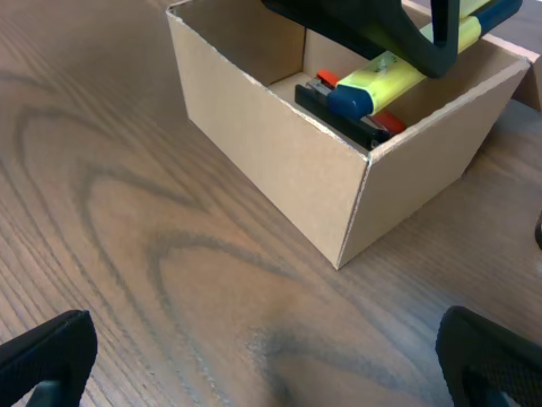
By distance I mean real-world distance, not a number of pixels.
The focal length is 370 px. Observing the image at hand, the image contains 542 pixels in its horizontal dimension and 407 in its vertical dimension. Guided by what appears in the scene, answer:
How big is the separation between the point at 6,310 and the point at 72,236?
0.06 metres

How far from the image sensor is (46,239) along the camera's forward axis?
0.815 ft

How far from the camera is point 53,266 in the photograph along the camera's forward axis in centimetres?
23.5

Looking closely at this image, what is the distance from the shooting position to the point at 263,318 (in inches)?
8.52

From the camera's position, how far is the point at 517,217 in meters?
0.26

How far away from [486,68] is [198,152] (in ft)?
0.70

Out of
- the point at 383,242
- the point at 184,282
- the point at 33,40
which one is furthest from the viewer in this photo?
the point at 33,40

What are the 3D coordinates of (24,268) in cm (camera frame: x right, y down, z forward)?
(-16.2, 4.3, 23.4)

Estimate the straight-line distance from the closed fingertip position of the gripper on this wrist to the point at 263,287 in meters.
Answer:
0.14

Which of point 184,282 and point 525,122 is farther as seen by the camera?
point 525,122

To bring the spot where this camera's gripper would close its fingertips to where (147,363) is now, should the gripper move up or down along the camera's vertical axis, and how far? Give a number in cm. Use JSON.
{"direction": "down", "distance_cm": 5.4}

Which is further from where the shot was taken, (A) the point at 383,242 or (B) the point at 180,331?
(A) the point at 383,242

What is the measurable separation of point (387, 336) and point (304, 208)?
8.8 cm

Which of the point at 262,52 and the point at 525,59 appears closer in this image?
the point at 525,59

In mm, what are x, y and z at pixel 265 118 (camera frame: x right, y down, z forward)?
(-3, -48, 207)

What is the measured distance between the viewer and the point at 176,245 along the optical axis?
0.25 m

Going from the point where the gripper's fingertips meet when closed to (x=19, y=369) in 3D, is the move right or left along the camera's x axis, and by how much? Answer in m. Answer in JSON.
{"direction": "left", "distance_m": 0.045}

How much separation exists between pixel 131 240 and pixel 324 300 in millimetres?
135

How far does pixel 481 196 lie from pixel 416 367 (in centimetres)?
14.5

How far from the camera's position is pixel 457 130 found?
205mm

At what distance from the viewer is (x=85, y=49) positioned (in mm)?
404

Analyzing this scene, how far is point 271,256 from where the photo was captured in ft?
0.79

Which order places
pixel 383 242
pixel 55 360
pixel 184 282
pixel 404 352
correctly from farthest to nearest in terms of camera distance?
pixel 383 242, pixel 184 282, pixel 404 352, pixel 55 360

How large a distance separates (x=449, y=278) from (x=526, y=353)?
177mm

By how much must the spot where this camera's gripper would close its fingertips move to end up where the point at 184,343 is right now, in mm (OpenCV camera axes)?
(-47, 45, 112)

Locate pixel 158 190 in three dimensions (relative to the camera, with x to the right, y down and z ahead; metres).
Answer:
(-0.085, -0.010, 0.276)

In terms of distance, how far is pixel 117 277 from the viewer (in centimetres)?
23.1
